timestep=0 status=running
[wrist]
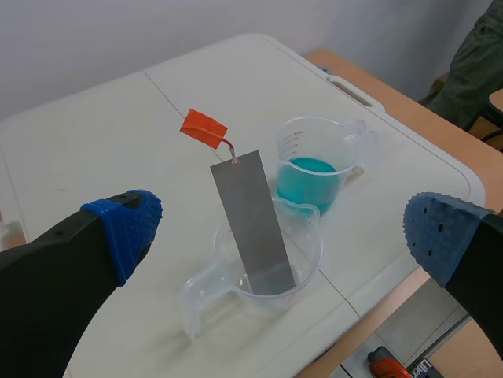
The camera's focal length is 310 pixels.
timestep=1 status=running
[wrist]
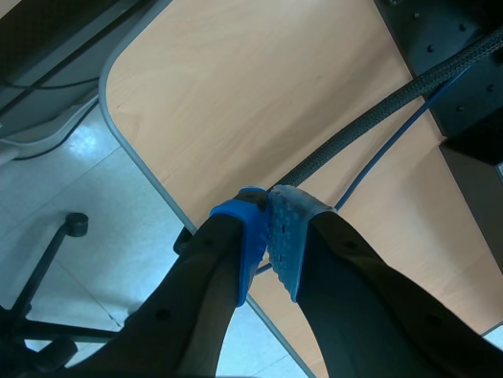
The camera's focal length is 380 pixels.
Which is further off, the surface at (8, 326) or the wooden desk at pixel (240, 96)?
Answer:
The surface at (8, 326) is farther.
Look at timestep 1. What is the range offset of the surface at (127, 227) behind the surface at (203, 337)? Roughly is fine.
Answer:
Something like 1030 millimetres.
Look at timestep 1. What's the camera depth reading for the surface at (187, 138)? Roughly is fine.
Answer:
Close to 329 millimetres.
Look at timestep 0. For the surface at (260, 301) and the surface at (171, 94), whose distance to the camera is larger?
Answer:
Looks like the surface at (171, 94).
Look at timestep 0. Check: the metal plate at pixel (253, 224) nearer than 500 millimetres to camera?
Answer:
Yes
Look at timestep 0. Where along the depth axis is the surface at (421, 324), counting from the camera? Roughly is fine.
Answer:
Maybe 1092 millimetres.
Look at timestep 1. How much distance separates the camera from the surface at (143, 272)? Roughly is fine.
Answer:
1153 millimetres or so.
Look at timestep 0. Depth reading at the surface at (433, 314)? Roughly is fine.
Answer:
Its depth is about 1112 millimetres.
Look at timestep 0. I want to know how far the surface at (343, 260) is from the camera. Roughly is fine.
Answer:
Looks like 343 millimetres.
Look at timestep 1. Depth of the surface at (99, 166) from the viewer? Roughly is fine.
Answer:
Estimated at 1038 millimetres.
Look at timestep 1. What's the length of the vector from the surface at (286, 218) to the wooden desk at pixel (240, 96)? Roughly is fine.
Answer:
Around 227 millimetres.
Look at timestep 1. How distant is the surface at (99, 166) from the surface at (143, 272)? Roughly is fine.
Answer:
Around 353 millimetres.
